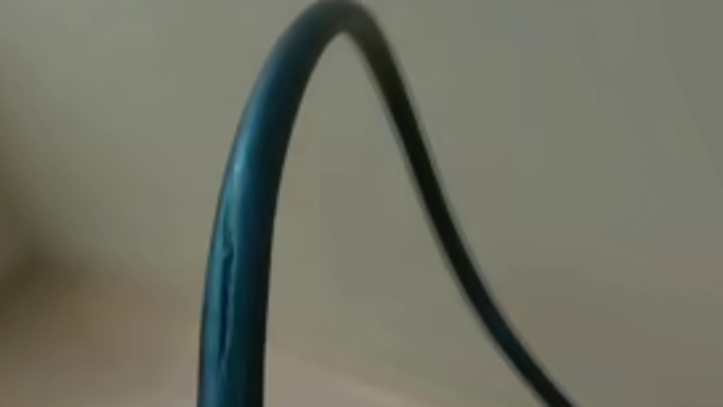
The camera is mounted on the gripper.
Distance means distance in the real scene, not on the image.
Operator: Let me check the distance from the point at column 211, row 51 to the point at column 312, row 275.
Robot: Just about 21.0 centimeters.
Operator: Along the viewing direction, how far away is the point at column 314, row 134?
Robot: I'd estimate 61.1 centimeters.
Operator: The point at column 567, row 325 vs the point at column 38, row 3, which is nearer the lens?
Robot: That would be the point at column 567, row 325.
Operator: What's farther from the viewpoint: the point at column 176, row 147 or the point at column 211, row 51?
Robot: The point at column 176, row 147 lies farther out.
